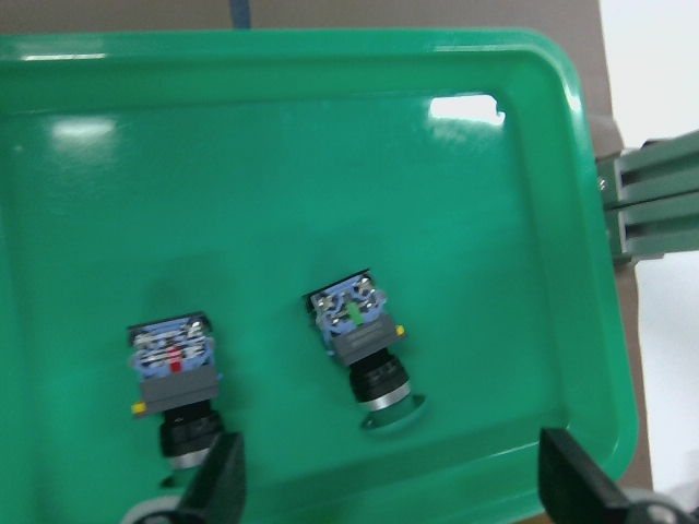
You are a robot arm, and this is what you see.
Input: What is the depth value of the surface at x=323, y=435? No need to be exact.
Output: Approximately 26 centimetres.
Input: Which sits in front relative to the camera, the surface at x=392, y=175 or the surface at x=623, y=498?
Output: Should be the surface at x=623, y=498.
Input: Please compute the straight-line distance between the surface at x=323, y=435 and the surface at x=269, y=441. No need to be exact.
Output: Best guess: 3 centimetres.
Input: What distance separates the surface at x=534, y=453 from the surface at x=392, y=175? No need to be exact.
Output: Somewhere around 18 centimetres.
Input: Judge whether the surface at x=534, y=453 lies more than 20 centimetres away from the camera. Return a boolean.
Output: true
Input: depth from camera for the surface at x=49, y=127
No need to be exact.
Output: That's 24 centimetres.
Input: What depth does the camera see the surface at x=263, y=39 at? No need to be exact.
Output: I'd estimate 23 centimetres.
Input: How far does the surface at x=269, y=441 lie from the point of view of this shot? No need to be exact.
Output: 25 centimetres or so.
